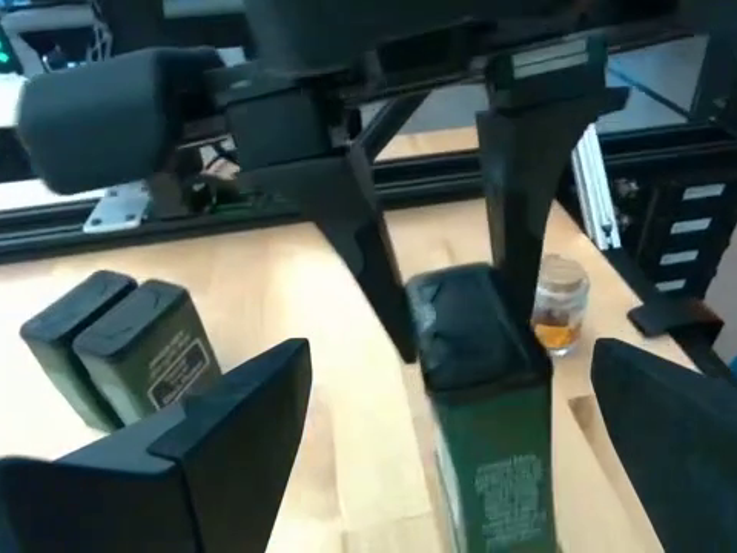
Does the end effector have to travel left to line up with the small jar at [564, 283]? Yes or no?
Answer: No.
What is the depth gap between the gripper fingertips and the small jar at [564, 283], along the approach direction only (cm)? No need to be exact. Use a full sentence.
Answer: The gripper's remaining advance to be level with the small jar at [564, 283] is 19 centimetres.
